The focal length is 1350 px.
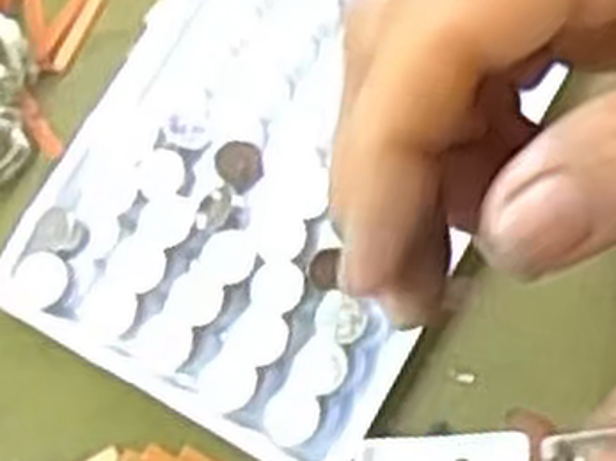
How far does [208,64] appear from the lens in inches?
12.91

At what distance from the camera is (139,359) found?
1.013ft

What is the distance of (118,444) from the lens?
1.028ft

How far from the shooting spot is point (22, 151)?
33.6 cm

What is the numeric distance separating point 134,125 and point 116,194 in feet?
0.056

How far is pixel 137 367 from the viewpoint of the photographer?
0.309 m

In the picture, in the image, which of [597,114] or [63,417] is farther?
[63,417]

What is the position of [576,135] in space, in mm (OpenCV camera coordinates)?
(38, -13, 189)

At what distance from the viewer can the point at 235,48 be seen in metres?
0.328

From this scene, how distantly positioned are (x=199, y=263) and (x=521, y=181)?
133mm

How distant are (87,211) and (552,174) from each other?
0.160 metres

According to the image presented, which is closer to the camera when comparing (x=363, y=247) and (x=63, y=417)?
(x=363, y=247)

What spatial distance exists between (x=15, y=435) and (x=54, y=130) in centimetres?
7.2

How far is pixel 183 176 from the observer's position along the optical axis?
318 millimetres

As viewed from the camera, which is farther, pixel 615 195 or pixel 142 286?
pixel 142 286

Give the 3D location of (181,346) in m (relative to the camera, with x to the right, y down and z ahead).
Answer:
(-0.027, 0.025, 0.307)

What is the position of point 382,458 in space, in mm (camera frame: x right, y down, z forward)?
(12, 36, 215)

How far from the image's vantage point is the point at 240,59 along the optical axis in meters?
0.327

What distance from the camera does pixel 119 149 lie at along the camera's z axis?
32.5 centimetres

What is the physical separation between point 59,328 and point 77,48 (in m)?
0.070
